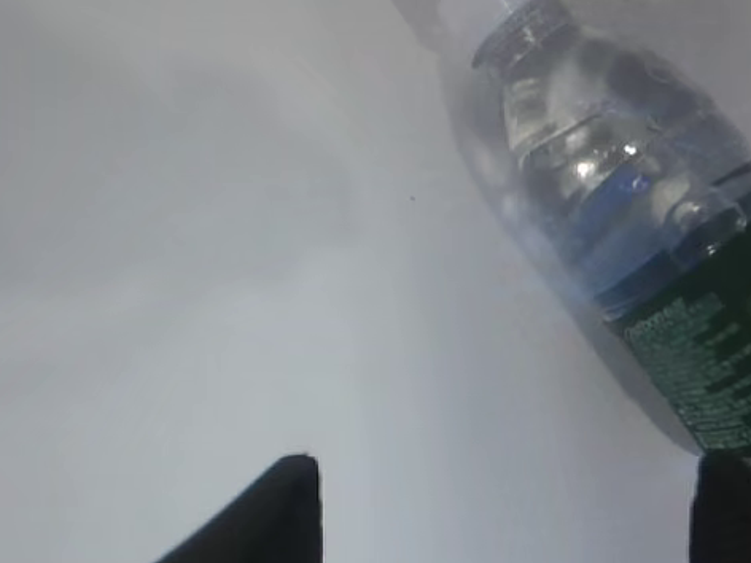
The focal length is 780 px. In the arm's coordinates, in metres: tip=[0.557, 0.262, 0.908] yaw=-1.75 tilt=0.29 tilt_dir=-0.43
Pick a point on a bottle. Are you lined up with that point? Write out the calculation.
Bottle: pixel (648, 194)
Going straight down, the gripper lands at: (470, 363)
Offset right in the picture: about 0.043 m
Offset up in the picture: about 0.053 m
Picture right, in the arm's axes = (cos(yaw), sin(yaw)) = (cos(-1.75), sin(-1.75)) = (-0.178, -0.984)
Picture up, in the arm's axes = (-sin(yaw), cos(yaw)) = (0.984, -0.178)
Move = offset right * picture right + offset up * picture up = 0.043 * (-0.178, -0.984) + 0.053 * (0.984, -0.178) = (0.044, -0.052) m
Target = tip + move = (0.557, 0.262) + (0.044, -0.052) = (0.601, 0.210) m
Distance to move = sqrt(0.044^2 + (-0.052)^2) = 0.068 m
Lined up (within 0.02 m)? 0.068 >= 0.02, so no
